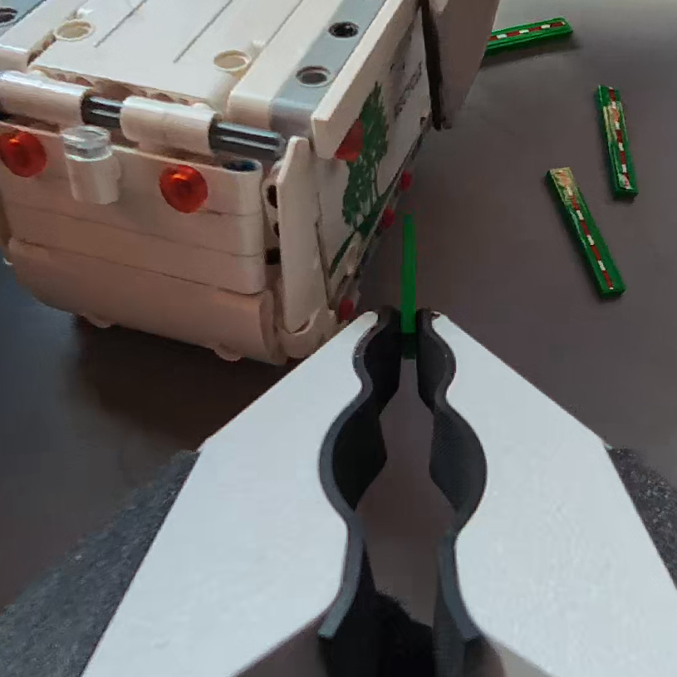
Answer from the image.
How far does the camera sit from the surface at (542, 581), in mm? 72 mm
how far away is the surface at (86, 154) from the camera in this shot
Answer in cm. 12.2 cm
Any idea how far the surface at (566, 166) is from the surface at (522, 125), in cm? 2.2 cm
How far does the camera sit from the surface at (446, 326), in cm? 12.6 cm
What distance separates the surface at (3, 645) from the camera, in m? 0.071 m
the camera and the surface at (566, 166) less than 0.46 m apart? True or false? true
